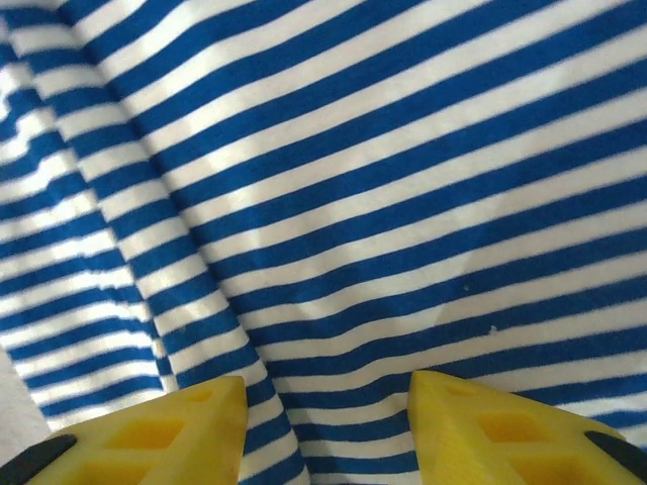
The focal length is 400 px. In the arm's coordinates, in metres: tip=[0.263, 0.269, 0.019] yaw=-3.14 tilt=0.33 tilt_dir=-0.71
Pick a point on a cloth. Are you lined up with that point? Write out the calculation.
Cloth: at (315, 199)
Where the gripper would land: (333, 381)
Offset right in the picture ≈ -0.003 m
Offset up in the picture ≈ 0.046 m
Picture right, in the arm's axes = (cos(yaw), sin(yaw)) = (cos(-3.14), sin(-3.14)) = (-1.000, -0.002)
Picture up, in the arm's axes = (-sin(yaw), cos(yaw)) = (0.002, -1.000)
Move = offset right × picture right + offset up × picture up = -0.003 × (-1.000, -0.002) + 0.046 × (0.002, -1.000) = (0.003, -0.046) m
Target = tip + move = (0.263, 0.269) + (0.003, -0.046) = (0.266, 0.223) m
Distance to move = √(0.003² + (-0.046)²) = 0.046 m
Lined up (within 0.02 m)? 0.046 ≥ 0.02, so no
